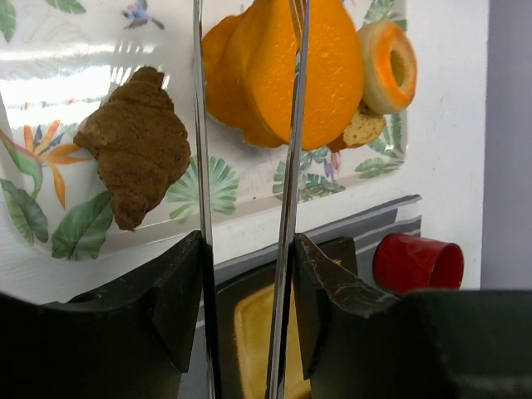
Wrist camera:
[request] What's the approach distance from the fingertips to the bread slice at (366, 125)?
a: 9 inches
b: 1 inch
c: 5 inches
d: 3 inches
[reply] a
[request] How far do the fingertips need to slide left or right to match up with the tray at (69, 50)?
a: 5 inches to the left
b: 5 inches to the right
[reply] a
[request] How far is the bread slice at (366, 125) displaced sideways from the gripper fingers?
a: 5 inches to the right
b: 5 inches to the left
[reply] a
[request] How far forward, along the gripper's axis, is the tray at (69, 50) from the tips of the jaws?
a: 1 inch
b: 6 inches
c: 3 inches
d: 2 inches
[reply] b
